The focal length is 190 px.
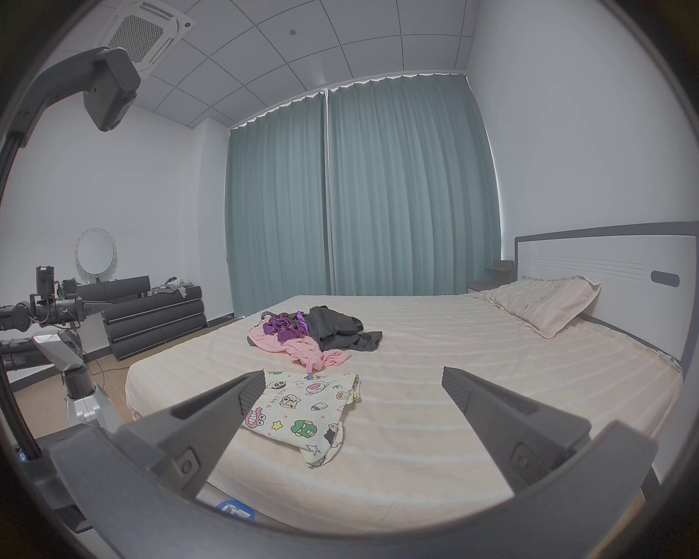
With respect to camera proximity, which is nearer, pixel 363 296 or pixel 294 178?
pixel 363 296

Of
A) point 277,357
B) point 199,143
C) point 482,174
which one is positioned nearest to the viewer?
point 277,357

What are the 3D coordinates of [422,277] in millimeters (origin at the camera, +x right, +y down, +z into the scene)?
(721, -27, 1772)

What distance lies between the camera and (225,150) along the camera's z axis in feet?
6.986

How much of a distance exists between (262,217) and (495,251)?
2650 mm

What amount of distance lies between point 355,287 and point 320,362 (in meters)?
1.437

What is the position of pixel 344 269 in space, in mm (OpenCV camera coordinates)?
(-51, -109, 1966)

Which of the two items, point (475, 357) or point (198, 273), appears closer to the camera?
point (475, 357)

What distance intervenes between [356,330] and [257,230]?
2.056m

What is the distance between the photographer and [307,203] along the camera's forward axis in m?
1.984

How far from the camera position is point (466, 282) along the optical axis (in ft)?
5.559

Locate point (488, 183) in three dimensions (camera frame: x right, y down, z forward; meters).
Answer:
(1.376, -0.951, 1.472)

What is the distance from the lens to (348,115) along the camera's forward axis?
1.711 meters

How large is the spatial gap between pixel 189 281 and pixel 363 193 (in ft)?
7.822

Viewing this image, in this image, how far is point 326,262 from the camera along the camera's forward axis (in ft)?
6.626

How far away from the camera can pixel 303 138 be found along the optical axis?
1.884 metres

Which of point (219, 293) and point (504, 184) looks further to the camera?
point (219, 293)

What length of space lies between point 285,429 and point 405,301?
3.921 feet

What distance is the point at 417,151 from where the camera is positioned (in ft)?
5.248

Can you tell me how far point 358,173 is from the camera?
1788mm

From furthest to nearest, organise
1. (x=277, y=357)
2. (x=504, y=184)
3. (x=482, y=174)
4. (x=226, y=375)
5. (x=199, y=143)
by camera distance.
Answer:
(x=199, y=143) > (x=482, y=174) > (x=504, y=184) > (x=277, y=357) > (x=226, y=375)

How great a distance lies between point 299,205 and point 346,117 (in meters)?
1.172

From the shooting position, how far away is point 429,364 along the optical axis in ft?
1.724
